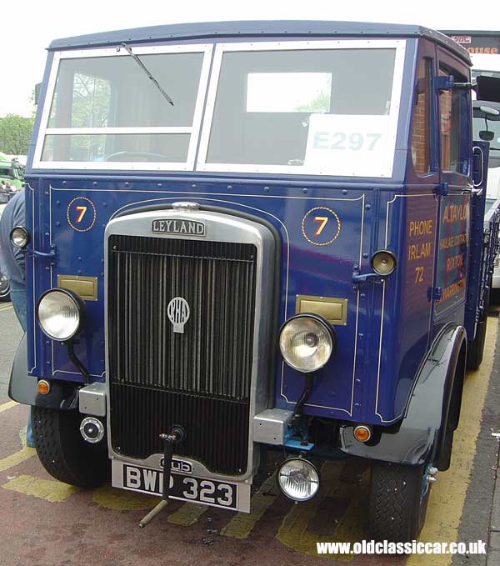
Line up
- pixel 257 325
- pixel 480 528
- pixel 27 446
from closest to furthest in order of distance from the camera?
1. pixel 257 325
2. pixel 480 528
3. pixel 27 446

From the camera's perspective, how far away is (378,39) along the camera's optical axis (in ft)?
12.1

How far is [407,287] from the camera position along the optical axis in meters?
3.63

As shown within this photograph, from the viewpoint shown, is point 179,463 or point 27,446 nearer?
point 179,463

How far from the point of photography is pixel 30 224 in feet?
13.7

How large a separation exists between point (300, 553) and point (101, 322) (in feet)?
5.55

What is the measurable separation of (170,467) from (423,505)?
1.49 meters

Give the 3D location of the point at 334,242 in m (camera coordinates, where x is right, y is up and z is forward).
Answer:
(0.42, 0.20, 3.58)

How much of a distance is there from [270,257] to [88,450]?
1.94 meters

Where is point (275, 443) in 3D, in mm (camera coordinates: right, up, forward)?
(126, -798, 3594)

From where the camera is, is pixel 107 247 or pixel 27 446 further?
pixel 27 446

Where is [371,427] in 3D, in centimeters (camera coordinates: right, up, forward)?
(62, -73, 367)

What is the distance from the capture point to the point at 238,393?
145 inches

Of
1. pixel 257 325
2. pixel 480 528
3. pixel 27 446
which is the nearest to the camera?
pixel 257 325

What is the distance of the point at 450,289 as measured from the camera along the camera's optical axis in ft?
15.7

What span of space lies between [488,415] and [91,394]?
397 cm

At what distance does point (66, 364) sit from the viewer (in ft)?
13.7

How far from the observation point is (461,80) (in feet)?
15.6

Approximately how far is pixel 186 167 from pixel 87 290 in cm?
89

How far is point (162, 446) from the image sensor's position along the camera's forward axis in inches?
152

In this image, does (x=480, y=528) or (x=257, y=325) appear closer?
(x=257, y=325)

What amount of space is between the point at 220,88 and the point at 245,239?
93 centimetres

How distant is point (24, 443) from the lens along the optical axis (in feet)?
18.2
